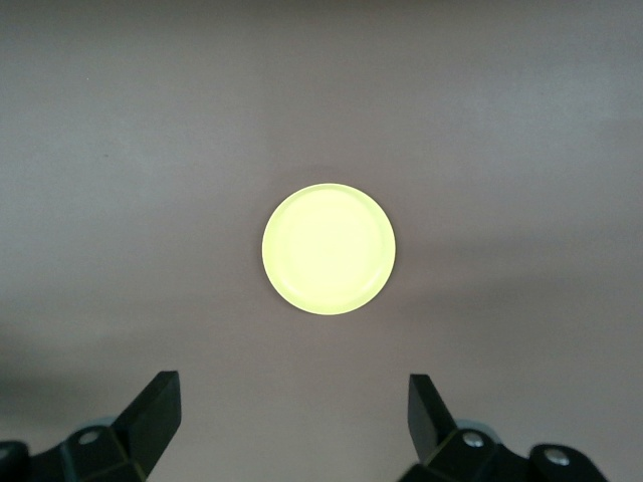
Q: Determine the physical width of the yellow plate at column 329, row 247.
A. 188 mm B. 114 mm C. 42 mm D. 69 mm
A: A. 188 mm
